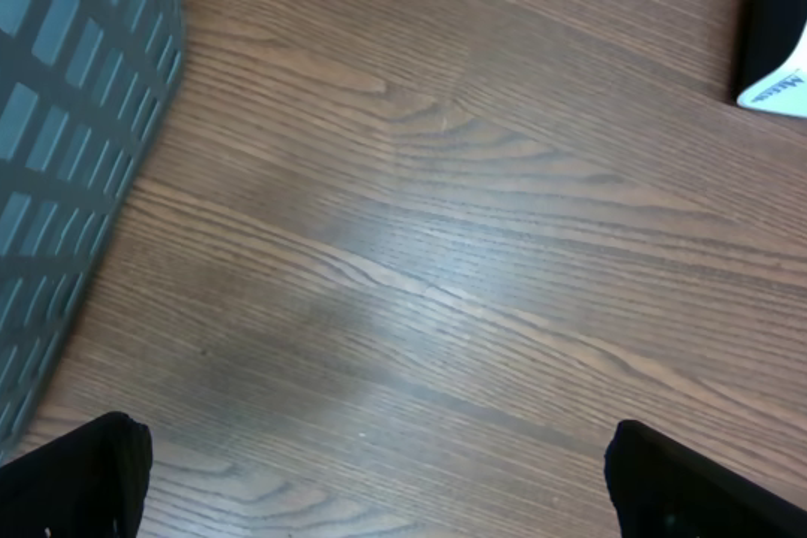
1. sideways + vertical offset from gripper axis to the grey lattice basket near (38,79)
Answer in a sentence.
The planar move that aligns the end effector with the grey lattice basket is 11.7 cm left and 5.8 cm up.
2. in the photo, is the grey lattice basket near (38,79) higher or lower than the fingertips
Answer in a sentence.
The grey lattice basket near (38,79) is higher in the photo.
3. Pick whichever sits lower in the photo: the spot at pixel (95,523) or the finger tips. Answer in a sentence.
In the photo, the spot at pixel (95,523) appears lower than the finger tips.
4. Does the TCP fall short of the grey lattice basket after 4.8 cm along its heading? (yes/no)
Yes.
